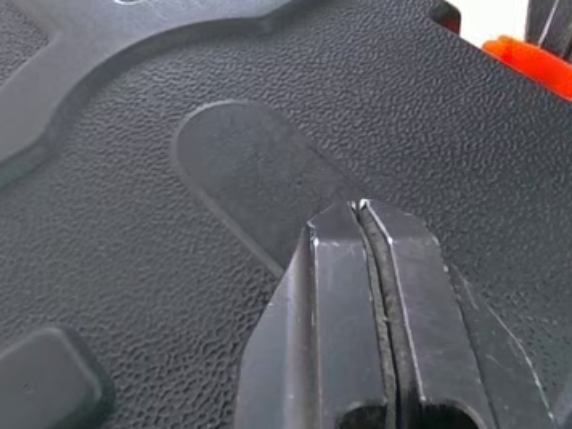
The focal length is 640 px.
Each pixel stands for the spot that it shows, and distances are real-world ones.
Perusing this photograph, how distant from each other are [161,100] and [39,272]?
46mm

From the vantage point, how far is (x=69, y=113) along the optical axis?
0.138m

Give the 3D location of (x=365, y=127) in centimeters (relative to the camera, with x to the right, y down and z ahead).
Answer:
(1.7, -1.9, 13.5)

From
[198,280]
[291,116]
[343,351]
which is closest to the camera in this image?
[343,351]

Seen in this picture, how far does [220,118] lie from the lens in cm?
13.9

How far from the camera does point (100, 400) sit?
10.4 cm

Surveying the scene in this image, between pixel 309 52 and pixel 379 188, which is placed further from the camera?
pixel 309 52

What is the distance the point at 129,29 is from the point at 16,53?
27 millimetres

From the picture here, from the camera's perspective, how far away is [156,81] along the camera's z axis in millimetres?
145

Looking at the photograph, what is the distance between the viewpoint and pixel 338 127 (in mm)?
136

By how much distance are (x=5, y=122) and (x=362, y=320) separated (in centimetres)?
10.3

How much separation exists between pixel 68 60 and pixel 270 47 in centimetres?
4.7

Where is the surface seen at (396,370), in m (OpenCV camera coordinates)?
(0.011, 0.015, 0.062)

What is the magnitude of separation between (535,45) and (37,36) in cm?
12.6

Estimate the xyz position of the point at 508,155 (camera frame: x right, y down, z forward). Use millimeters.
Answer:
(47, -12, 131)

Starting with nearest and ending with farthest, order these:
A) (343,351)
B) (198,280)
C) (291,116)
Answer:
(343,351) → (198,280) → (291,116)

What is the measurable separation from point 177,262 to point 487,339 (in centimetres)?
6.7

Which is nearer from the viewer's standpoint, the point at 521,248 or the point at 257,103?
the point at 521,248

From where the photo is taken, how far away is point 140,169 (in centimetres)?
13.1

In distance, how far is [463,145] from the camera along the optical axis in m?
0.133

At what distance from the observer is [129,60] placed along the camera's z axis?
148 millimetres

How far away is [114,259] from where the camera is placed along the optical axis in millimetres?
119
